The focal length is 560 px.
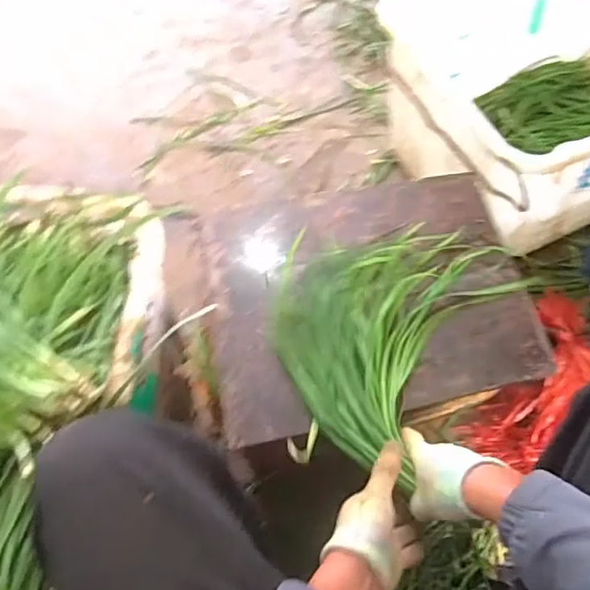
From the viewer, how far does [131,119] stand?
55.37 inches

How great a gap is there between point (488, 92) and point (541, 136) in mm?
164

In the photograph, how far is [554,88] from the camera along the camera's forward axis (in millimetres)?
1213

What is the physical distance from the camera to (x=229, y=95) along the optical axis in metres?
1.41

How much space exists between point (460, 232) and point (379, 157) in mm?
520

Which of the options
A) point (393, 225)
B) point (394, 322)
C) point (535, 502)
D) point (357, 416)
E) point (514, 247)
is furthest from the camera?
point (514, 247)

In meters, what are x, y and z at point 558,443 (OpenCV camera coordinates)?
(0.289, 0.163, 0.575)

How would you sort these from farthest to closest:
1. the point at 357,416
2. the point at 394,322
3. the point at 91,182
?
the point at 91,182
the point at 394,322
the point at 357,416

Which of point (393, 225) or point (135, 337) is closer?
point (135, 337)

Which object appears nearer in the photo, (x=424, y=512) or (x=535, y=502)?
(x=535, y=502)

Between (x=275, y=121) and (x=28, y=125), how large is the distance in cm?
56.3

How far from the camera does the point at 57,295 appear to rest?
2.434 ft

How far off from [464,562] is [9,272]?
2.396 feet

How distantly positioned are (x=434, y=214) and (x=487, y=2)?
56.4 cm

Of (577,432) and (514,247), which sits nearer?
(577,432)

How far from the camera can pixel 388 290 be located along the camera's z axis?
788 mm

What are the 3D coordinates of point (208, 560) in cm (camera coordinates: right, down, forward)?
(-6.8, 22.3, 49.1)

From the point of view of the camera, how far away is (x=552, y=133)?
1.18 m

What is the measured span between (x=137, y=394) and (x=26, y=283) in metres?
0.19

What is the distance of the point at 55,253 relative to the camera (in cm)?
77.6

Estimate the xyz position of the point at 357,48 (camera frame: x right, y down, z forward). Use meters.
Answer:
(0.172, -0.653, 1.468)

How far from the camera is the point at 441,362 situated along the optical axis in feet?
2.45

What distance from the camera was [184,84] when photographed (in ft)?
4.74
